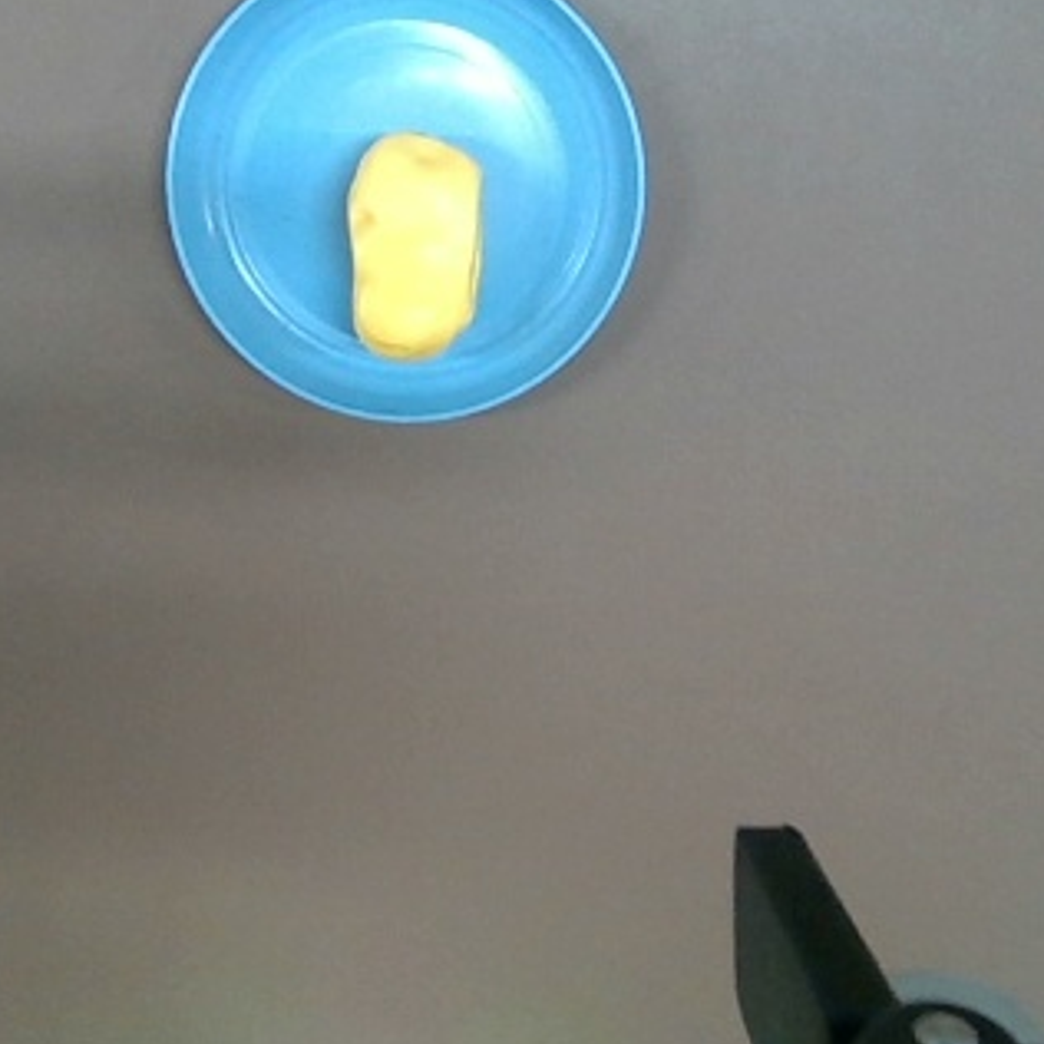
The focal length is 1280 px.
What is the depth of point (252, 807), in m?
0.631
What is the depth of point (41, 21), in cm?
53.5
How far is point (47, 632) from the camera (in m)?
0.610
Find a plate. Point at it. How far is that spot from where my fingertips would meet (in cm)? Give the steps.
Where the fingertips would meet: at (359, 854), depth ≈ 16.4 cm
Plate: at (381, 37), depth ≈ 52.8 cm
Ahead = object depth - fingertip depth = 52.8 - 16.4 = 36.4 cm
Right of the fingertips ≈ -1.5 cm
Down from the fingertips ≈ -20.5 cm
Distance = sqrt(ahead^2 + right^2 + down^2) = sqrt(36.4^2 + (-1.5)^2 + (-20.5)^2) = 41.8 cm
